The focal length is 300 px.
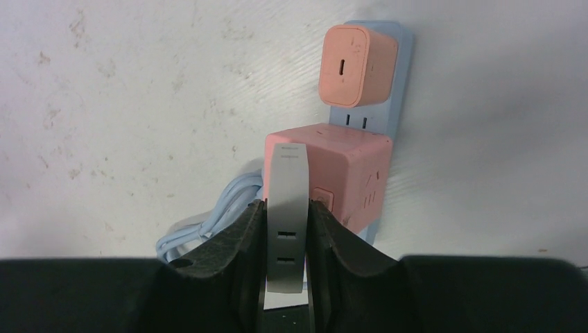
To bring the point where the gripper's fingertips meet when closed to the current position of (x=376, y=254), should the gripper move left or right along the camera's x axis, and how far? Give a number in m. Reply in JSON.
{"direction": "right", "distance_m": 0.025}

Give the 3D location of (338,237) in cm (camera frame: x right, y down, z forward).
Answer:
(1.4, 2.2, 9.2)

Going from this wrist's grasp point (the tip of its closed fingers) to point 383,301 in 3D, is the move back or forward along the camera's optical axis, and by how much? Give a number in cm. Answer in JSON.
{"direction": "back", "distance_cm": 10.8}

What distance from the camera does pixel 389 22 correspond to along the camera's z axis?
20.3 cm

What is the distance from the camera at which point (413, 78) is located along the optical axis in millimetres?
217

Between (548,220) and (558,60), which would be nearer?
(558,60)

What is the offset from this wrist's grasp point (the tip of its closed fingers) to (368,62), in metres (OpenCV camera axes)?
(0.045, -0.075, 0.016)

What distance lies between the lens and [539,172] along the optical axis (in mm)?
209

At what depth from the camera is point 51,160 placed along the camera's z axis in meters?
0.378

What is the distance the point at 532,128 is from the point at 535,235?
8.2 centimetres

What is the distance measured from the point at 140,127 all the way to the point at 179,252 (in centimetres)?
14.9

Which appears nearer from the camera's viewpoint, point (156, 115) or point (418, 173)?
point (418, 173)

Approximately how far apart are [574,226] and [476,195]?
0.216 feet

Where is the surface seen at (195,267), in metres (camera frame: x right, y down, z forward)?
(-0.021, 0.022, 0.067)

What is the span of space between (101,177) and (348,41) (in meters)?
0.332

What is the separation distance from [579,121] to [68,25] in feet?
1.461

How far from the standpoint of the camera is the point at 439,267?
0.032 metres

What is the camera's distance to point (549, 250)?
0.221 m

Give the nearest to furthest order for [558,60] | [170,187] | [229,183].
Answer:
[558,60] → [229,183] → [170,187]

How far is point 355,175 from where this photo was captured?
168 millimetres

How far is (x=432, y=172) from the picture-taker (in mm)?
232

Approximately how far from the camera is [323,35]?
0.229 metres

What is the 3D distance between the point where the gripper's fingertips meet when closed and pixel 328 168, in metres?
0.032

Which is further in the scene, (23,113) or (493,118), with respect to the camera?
(23,113)

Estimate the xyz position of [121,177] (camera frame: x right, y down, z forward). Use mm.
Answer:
(-196, 13, 345)

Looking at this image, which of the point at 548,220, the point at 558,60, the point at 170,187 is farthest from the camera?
the point at 170,187

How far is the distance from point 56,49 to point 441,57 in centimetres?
37.8
